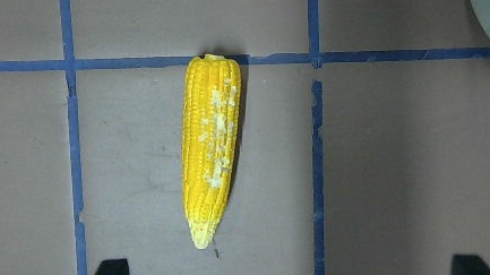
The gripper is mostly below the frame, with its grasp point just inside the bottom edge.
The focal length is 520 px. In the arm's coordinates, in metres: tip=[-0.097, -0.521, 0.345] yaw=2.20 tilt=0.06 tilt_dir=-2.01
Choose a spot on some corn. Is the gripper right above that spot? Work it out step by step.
Corn: at (213, 84)
Going straight down, the gripper lands at: (272, 119)
Gap right in the image ≈ -0.051 m
Gap up in the image ≈ 0.038 m
Image right, in the arm's axes = (cos(yaw), sin(yaw)) = (cos(2.20), sin(2.20)) = (-0.589, 0.808)
Image up, in the arm's axes = (-sin(yaw), cos(yaw)) = (-0.808, -0.589)
Move = gap right × image right + gap up × image up = -0.051 × (-0.589, 0.808) + 0.038 × (-0.808, -0.589) = (-0.001, -0.064) m
New position = tip + move = (-0.097, -0.521) + (-0.001, -0.064) = (-0.098, -0.585) m
Distance to move = √((-0.001)² + (-0.064)²) = 0.064 m
Lined up (within 0.02 m)? 0.064 ≥ 0.02, so no
